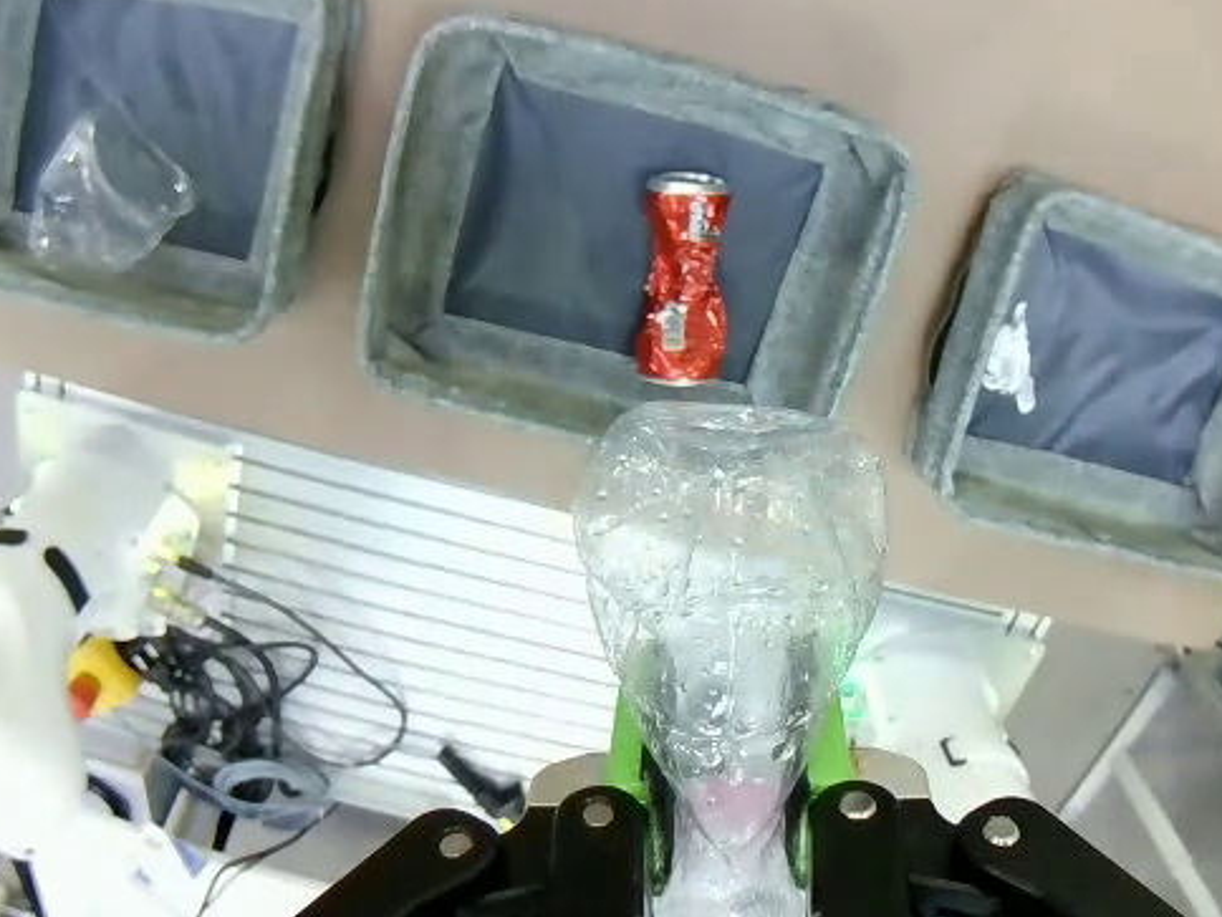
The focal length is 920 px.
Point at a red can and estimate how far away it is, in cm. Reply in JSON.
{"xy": [685, 203], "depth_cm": 50.9}
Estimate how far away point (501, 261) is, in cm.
56.3
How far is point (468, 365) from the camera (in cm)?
58.3
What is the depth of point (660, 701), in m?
0.113
